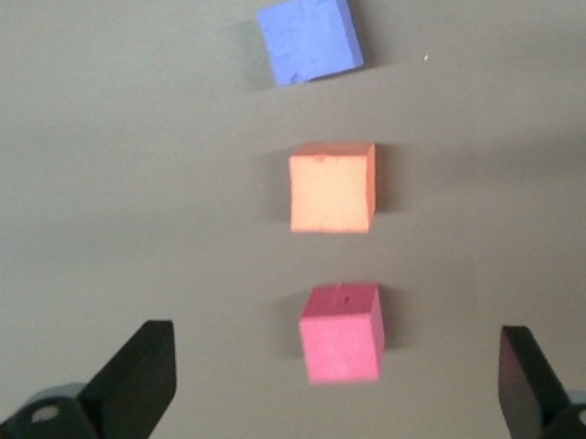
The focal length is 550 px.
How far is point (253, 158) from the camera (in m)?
0.488
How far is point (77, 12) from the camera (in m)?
0.475
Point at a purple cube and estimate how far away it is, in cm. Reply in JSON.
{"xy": [310, 37], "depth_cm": 40.6}
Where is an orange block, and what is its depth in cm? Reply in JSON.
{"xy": [332, 189], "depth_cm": 42.8}
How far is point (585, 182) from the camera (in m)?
0.464
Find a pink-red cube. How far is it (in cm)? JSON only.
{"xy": [340, 333], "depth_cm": 45.0}
